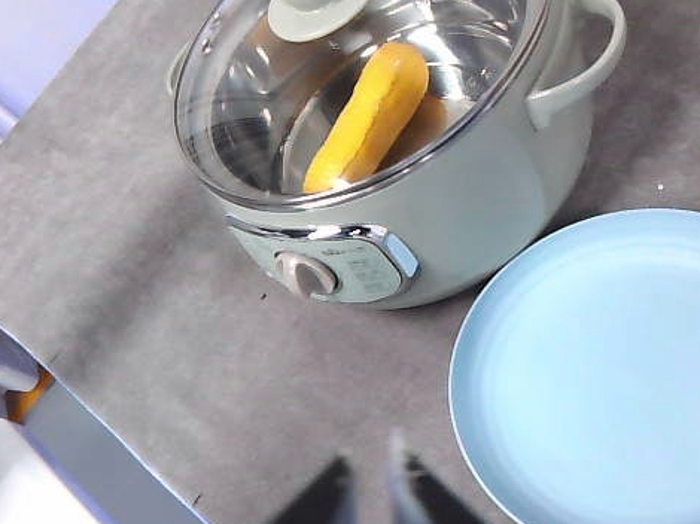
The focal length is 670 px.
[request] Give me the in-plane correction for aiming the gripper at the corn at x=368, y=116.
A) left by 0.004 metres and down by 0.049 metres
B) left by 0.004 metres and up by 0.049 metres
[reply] B)
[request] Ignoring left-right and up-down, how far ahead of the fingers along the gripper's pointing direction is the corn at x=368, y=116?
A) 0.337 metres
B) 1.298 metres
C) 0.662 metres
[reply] A)
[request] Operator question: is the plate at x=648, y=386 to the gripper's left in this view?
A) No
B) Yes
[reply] A)
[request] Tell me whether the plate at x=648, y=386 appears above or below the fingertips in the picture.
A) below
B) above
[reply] B)
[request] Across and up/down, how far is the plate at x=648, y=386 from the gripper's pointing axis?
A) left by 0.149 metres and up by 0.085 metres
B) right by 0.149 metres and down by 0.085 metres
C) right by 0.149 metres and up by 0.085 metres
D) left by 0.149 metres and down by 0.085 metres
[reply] B)
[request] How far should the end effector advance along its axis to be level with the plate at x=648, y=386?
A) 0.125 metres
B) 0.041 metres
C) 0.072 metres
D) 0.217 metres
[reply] D)
